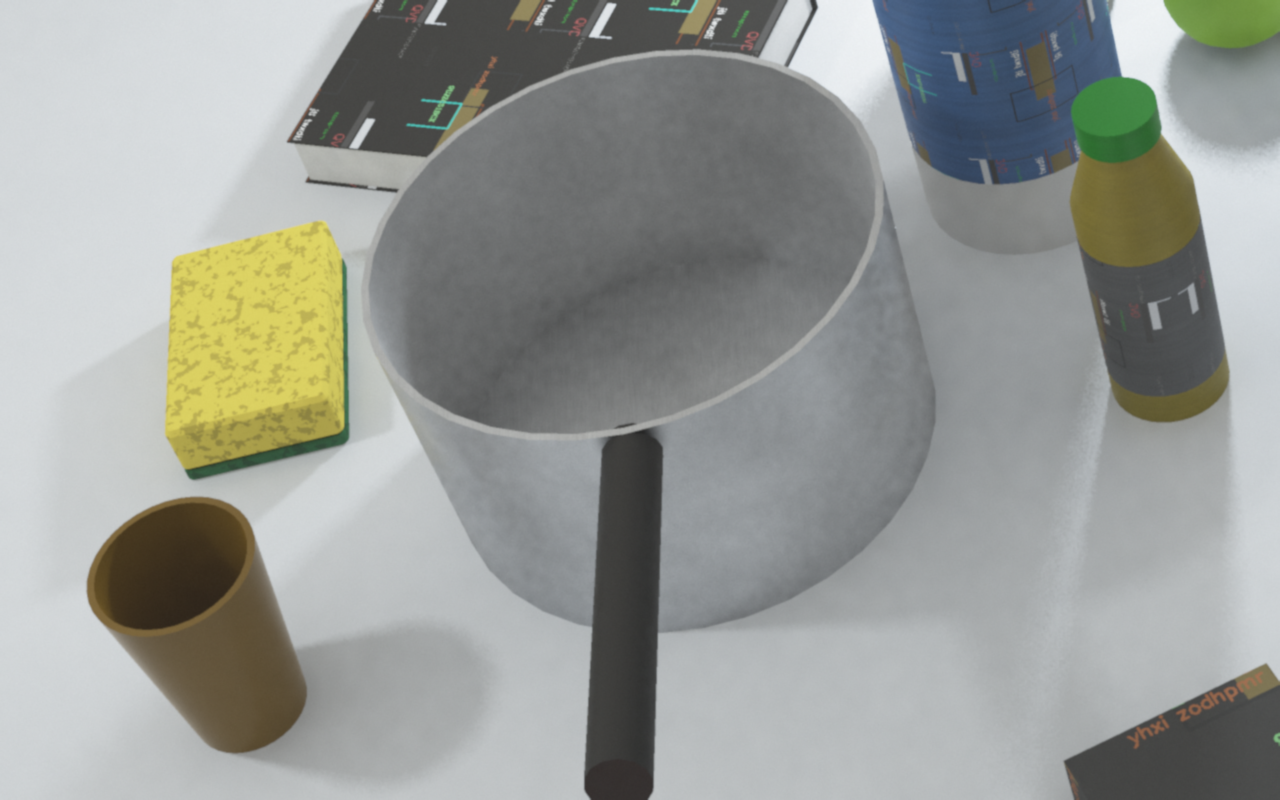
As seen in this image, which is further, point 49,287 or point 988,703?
point 49,287

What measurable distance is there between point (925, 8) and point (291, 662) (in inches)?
13.46

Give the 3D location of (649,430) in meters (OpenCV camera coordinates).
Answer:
(0.003, 0.011, 1.118)

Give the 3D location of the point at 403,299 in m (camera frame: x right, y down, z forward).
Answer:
(-0.091, -0.039, 1.238)

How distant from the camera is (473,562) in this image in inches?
49.34

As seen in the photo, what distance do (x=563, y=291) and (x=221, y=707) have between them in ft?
0.783

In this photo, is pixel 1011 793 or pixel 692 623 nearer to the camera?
pixel 1011 793

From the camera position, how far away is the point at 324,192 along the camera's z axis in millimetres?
1425

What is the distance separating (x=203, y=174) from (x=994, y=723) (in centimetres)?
50.3

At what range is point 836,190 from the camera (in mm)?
1254

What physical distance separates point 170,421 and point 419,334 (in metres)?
0.124

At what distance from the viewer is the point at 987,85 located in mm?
1221

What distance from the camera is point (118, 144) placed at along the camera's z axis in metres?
1.486

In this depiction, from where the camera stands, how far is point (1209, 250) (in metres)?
1.263

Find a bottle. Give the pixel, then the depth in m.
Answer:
(1145,256), 1.145 m

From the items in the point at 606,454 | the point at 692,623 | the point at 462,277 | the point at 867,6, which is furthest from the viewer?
the point at 867,6

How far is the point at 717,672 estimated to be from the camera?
1.185 meters

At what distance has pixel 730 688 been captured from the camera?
117.9 cm

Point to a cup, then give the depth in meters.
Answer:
(216, 651), 1.166 meters
